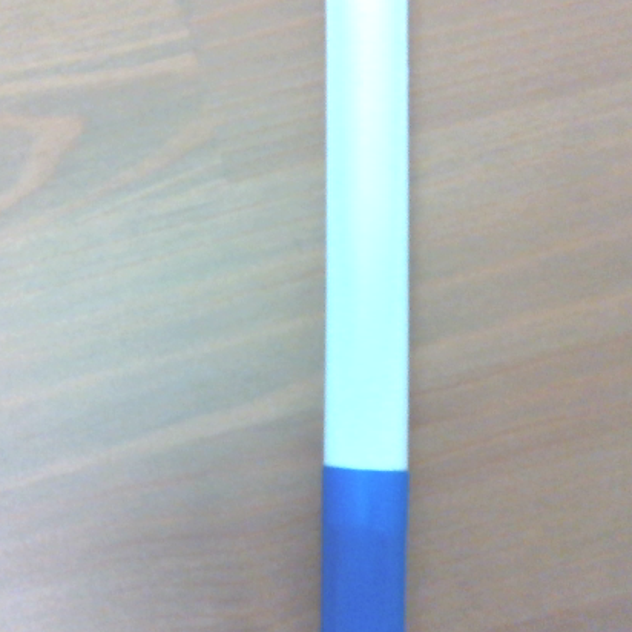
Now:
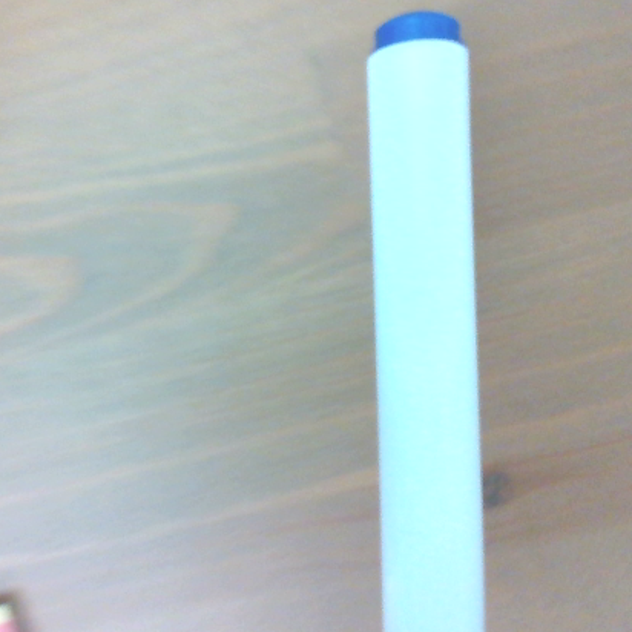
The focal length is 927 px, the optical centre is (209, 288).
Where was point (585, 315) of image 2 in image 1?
[453, 235]
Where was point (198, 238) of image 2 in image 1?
[33, 149]
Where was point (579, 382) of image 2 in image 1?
[449, 310]
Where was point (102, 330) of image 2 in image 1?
out of view
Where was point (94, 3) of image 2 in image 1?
out of view
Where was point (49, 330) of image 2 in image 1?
out of view
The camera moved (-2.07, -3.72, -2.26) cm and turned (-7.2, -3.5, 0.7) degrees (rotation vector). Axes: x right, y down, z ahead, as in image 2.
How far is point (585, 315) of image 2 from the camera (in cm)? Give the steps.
Same point in image 1: (453, 235)
Lens distortion: small
Without the rotation = (453, 235) rotated by (7.2, 3.5, -0.7) degrees = (518, 111)
Shift in y = 111 - 315 = -204 px
Pixels from centre = 111 - 288 = -177 px
Depth = (focal length * move down - pixels from centre * move ahead) / shift = (927 * (-3.72) - (-177) * (-2.26)) / (-204) = (-3448.44 - 400.02) / (-204) = -3848.46 / (-204) = 18.9 cm
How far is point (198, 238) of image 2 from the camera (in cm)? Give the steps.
Same point in image 1: (33, 149)
Lens distortion: small
Without the rotation = (33, 149) rotated by (7.2, 3.5, -0.7) degrees = (85, 31)
Shift in y = 31 - 238 = -207 px
Pixels from centre = 31 - 288 = -257 px
Depth = (focal length * move down - pixels from centre * move ahead) / shift = (927 * (-3.72) - (-257) * (-2.26)) / (-207) = (-3448.44 - 580.82) / (-207) = -4029.26 / (-207) = 19.5 cm
